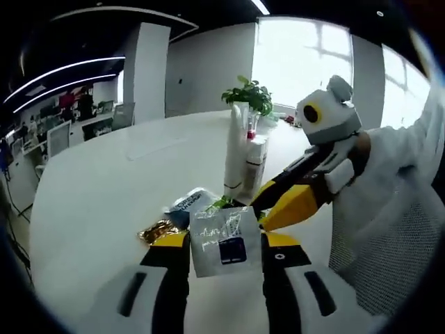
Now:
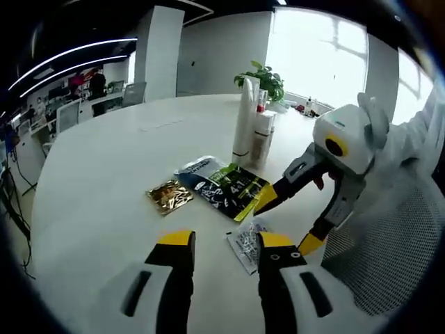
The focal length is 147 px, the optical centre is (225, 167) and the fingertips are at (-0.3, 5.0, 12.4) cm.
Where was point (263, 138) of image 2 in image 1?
[255, 167]
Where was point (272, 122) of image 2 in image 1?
[264, 149]
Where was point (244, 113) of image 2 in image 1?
[234, 140]
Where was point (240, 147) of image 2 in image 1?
[231, 179]
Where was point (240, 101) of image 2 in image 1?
[230, 124]
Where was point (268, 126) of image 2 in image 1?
[260, 154]
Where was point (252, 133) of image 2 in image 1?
[243, 163]
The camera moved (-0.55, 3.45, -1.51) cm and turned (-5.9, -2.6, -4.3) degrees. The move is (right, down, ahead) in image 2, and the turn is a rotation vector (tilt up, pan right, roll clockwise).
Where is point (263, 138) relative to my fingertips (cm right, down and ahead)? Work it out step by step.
Same point in image 1: (255, 167)
Lens distortion: too large to triangulate
Depth ≈ 27.4 cm
Right of the camera ≈ 7.2 cm
Down from the camera ≈ -5.6 cm
Offset = (right, down, depth) - fingertips = (7.2, -5.6, 27.4) - (-0.3, 5.0, 12.4) = (7.5, -10.6, 15.0) cm
Between the fingers? no
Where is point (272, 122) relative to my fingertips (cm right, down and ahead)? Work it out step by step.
Same point in image 1: (264, 149)
Lens distortion: too large to triangulate
Depth ≈ 27.5 cm
Right of the camera ≈ 9.5 cm
Down from the camera ≈ -8.9 cm
Offset = (right, down, depth) - fingertips = (9.5, -8.9, 27.5) - (-0.3, 5.0, 12.4) = (9.8, -13.9, 15.1) cm
Between the fingers? no
